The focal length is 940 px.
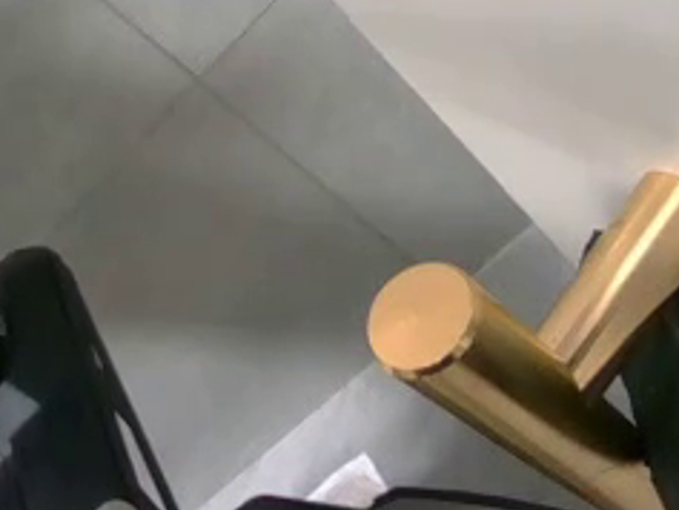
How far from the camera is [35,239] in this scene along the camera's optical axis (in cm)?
68.7

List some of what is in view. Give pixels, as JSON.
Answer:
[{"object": "handle", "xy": [554, 322]}]

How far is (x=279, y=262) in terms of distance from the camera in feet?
2.69

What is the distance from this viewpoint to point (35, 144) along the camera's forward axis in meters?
0.64

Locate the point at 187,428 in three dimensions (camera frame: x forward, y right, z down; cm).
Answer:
(92.2, -15.5, 17.3)

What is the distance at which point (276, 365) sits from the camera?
2.998 ft

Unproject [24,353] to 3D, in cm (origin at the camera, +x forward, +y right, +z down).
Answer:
(50.7, -17.9, 5.6)

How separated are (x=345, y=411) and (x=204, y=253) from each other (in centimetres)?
26.8

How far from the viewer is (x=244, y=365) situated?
89.5 centimetres

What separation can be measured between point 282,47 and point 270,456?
475 millimetres

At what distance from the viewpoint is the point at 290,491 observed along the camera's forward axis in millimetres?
961

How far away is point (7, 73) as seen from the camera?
0.59 meters

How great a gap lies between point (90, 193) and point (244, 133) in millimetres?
126

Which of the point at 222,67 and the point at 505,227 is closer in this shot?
the point at 222,67

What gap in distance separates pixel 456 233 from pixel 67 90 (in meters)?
0.41

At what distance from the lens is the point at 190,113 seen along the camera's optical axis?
680 mm

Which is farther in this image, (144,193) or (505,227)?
(505,227)
